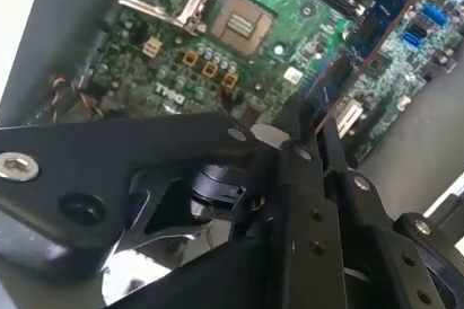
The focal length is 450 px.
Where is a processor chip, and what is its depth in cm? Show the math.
Position in the image: (242, 23)
Edges: (219, 11), (262, 38)
Apparent span = √((262 − 219)² + (38 − 11)²) = 51 px
Real span ≈ 4.0 cm
Depth = focal length × real span ÷ apparent span = 450 × 4.0 ÷ 51 = 35.3 cm
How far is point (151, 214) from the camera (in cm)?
9.6
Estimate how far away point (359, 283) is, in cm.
8.7
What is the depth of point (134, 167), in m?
0.085
